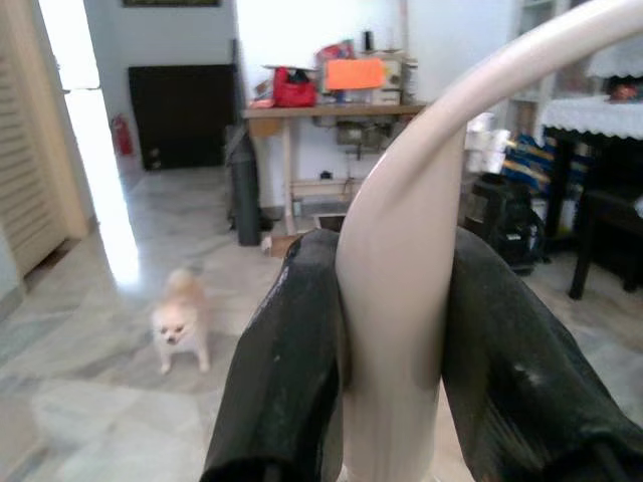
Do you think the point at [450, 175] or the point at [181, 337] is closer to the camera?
I'd say the point at [450, 175].

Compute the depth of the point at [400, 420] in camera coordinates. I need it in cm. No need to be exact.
Around 8cm.

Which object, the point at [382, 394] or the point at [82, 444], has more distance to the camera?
The point at [82, 444] is further away.

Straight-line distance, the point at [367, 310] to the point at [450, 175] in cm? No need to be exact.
Roughly 3cm in a straight line.

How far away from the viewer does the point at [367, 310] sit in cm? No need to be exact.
Maybe 7cm.

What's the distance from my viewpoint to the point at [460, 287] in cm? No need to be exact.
The depth is 7cm.

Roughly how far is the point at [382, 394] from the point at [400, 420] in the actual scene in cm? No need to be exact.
Approximately 1cm.

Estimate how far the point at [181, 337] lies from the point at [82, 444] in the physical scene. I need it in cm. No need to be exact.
~34cm

